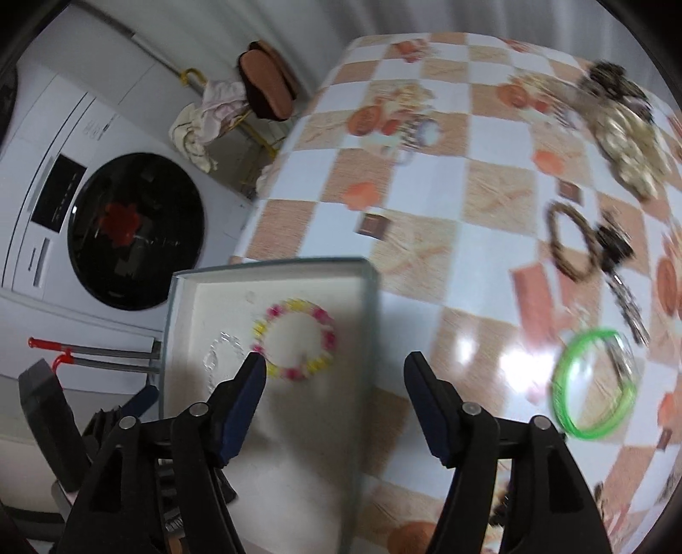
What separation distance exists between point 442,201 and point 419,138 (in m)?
0.08

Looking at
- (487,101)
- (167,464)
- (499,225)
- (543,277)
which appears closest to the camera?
(167,464)

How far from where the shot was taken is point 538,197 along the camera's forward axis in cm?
15.2

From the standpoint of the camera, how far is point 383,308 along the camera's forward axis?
0.19 meters

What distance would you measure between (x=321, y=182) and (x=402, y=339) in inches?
6.44

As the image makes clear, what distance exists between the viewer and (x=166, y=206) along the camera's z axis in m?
0.68

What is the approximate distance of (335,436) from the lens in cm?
17.1

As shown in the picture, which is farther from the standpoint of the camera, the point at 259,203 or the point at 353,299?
the point at 259,203

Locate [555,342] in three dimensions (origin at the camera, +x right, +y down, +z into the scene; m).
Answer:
(0.150, 0.035, 0.128)

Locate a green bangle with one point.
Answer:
(595, 379)

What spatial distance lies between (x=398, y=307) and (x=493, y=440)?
0.13 metres

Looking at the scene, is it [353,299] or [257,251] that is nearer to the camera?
[353,299]

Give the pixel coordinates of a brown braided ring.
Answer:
[569,239]

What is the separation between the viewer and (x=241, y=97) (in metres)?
0.57

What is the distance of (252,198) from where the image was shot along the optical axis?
1.11 m

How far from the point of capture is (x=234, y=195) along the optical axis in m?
0.94

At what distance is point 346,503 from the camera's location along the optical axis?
153mm

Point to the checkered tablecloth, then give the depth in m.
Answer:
[426,205], 0.192 m

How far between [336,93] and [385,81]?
0.07 m

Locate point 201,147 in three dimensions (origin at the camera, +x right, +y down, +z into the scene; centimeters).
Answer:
(-39.6, -42.8, 62.4)
